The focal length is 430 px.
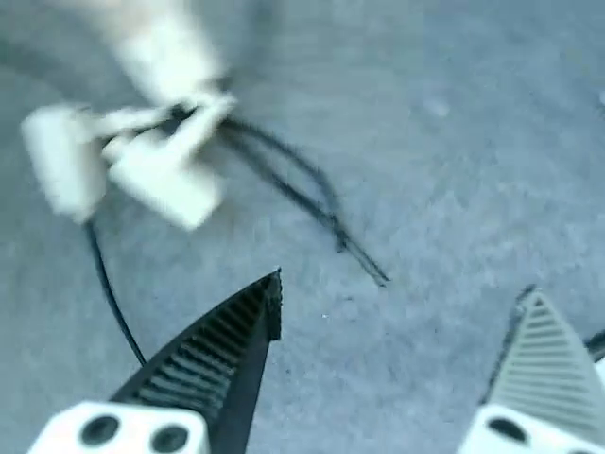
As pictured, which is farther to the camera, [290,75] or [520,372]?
[290,75]

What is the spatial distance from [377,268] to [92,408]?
18.8 centimetres

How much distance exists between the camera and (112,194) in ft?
0.821

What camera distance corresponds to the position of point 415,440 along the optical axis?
0.294 metres

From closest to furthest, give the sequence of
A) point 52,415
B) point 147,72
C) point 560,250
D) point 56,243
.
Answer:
point 147,72 → point 560,250 → point 56,243 → point 52,415

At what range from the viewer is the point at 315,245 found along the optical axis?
0.246 meters

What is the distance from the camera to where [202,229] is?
0.252m

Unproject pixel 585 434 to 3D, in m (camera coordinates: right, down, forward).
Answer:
(0.048, 0.035, 0.072)

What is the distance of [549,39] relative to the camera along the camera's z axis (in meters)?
0.189

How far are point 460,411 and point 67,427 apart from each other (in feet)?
0.873

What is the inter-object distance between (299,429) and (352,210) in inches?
6.73

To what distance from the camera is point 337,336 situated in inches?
10.58

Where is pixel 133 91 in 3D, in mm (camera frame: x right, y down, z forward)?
(-88, -72, 225)

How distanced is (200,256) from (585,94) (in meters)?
0.217

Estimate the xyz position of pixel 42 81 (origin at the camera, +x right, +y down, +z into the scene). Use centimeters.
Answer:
(-14.0, -7.9, 23.1)

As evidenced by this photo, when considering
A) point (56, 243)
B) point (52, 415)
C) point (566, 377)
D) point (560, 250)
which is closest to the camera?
point (566, 377)

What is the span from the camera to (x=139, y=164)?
0.201m

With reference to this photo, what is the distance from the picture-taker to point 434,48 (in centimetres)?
19.8

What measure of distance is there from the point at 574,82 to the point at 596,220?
0.072 meters

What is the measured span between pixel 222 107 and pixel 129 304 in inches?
5.97

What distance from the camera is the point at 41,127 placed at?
8.09 inches

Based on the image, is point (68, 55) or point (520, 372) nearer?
point (520, 372)

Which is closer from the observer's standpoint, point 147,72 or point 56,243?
point 147,72
